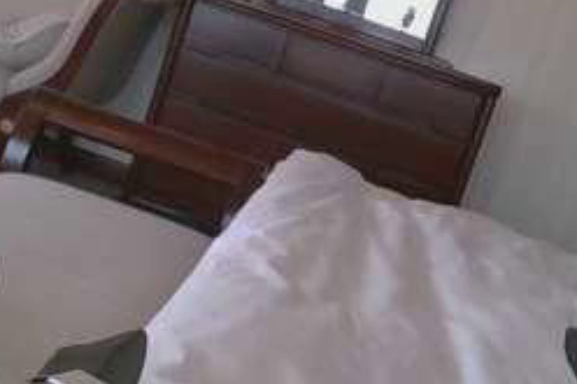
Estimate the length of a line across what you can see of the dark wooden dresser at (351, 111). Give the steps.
Physical size ~ 111.3 cm
Opposite edges: (169, 49), (475, 154)
Apparent size = sqrt((475 - 169)**2 + (154 - 49)**2) = 324 px
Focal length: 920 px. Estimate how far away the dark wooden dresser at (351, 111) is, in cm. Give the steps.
Distance = focal length * physical size / apparent size = 920 * 111.3 / 324 = 316.0 cm
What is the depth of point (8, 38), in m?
3.040
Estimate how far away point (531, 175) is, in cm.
364.4
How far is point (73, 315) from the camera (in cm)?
110.2
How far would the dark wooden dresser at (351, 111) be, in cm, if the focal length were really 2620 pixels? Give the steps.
Distance = focal length * physical size / apparent size = 2620 * 111.3 / 324 = 900.0 cm
